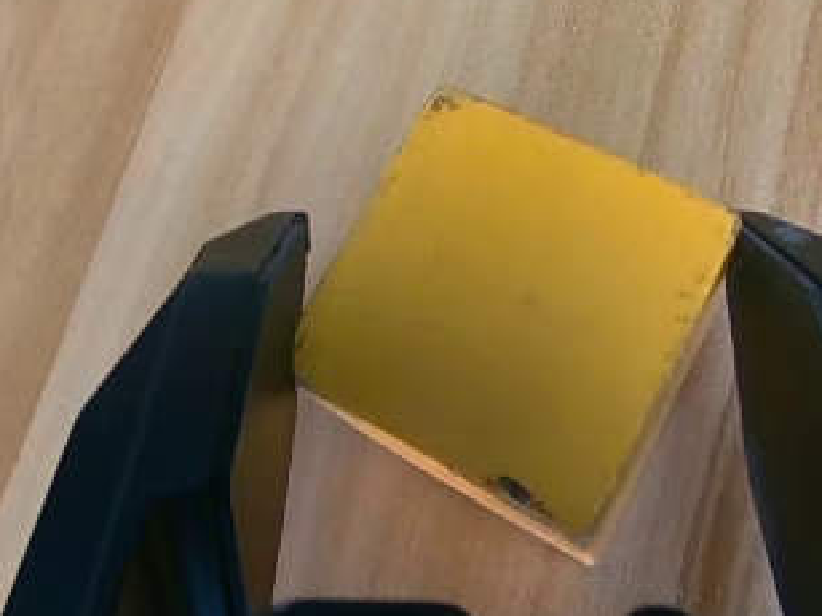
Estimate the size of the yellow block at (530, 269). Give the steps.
True size ~ 4.1 cm
Opposite edges: (431, 471), (592, 144)
Apparent size = sqrt((592 - 431)**2 + (471 - 144)**2) = 364 px
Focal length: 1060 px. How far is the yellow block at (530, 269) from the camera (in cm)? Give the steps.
Distance from the camera = focal length * true size / apparent size = 1060 * 4.1 / 364 = 11.9 cm
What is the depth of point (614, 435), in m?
0.11
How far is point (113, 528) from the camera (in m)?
0.08
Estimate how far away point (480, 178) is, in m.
0.12
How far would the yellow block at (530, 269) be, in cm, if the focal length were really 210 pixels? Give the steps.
Distance from the camera = focal length * true size / apparent size = 210 * 4.1 / 364 = 2.4 cm
